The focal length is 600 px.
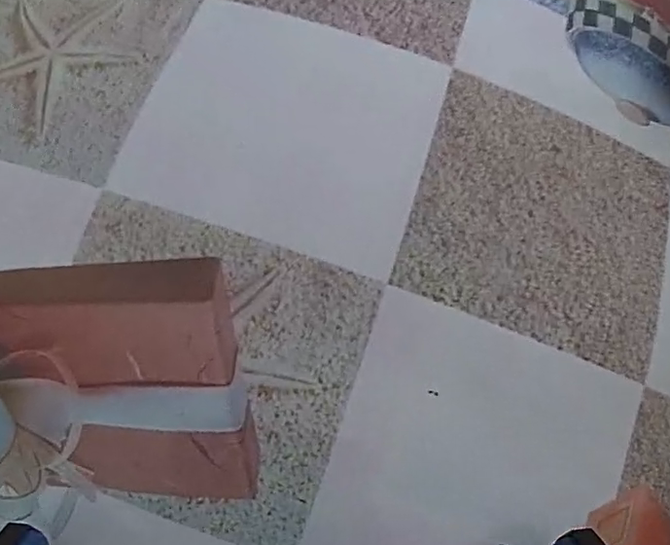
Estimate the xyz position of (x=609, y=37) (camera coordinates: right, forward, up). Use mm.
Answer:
(80, 153, 70)

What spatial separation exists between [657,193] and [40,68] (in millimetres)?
162

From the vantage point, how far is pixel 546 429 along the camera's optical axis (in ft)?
0.396

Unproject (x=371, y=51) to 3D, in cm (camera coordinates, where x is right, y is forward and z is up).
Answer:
(1.0, 14.2, 5.5)

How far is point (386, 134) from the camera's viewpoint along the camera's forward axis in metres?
0.136

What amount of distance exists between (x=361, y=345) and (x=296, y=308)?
15 millimetres

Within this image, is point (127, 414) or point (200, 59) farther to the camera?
point (200, 59)

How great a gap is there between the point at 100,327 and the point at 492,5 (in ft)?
0.427

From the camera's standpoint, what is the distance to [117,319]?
0.389ft

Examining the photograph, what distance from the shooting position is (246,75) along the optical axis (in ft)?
0.451

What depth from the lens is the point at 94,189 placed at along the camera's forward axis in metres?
0.126

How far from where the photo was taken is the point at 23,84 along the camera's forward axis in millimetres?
132

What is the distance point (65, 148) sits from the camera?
128 mm

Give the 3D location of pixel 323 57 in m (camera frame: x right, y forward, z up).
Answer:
(-0.002, 0.140, 0.053)

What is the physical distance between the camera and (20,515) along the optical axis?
10.5 centimetres

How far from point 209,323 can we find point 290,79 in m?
0.061

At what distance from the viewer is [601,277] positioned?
0.132 meters

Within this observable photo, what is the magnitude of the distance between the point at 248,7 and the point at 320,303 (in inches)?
3.14

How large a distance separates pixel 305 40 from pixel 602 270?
9.0cm

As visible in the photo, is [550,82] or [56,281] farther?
[550,82]

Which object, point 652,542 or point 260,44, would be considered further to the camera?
point 260,44
